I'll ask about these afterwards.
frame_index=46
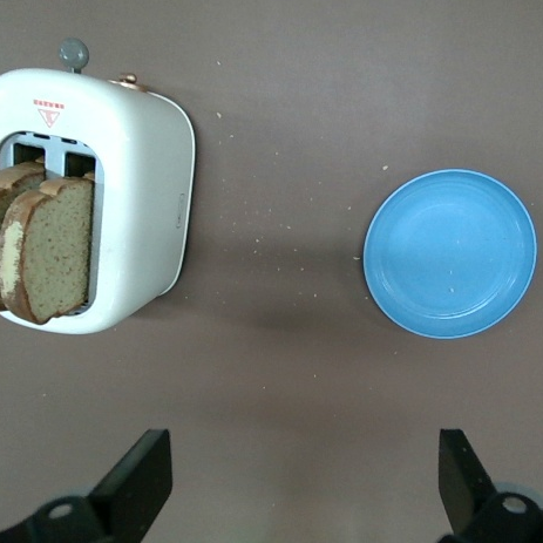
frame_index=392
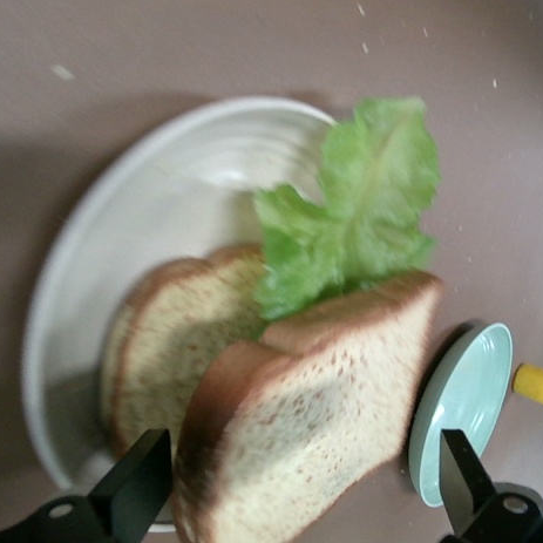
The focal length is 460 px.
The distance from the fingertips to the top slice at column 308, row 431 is 9 mm.
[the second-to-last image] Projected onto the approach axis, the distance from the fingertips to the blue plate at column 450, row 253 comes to 379 mm.
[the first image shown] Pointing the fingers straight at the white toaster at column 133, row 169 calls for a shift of 158 mm to the left and 124 mm up.
